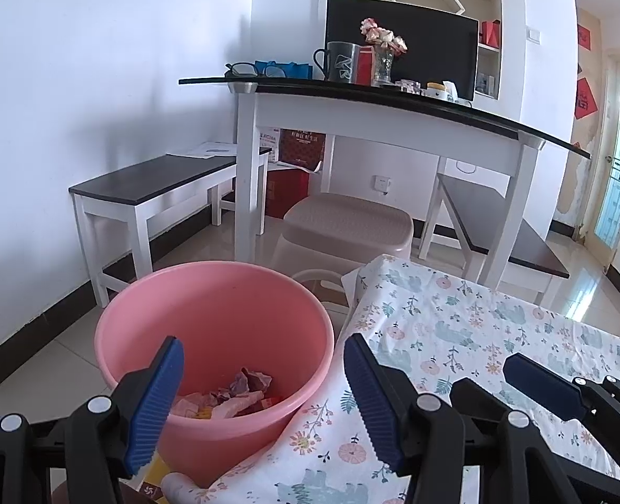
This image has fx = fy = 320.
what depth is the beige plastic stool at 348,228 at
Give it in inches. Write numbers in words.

Twenty-six inches

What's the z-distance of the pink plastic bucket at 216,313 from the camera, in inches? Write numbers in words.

Fifteen inches

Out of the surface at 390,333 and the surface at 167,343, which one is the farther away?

The surface at 390,333

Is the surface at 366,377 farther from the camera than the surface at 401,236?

No

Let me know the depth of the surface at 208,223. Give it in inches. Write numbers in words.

Sixty-eight inches

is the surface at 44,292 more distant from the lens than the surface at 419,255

No

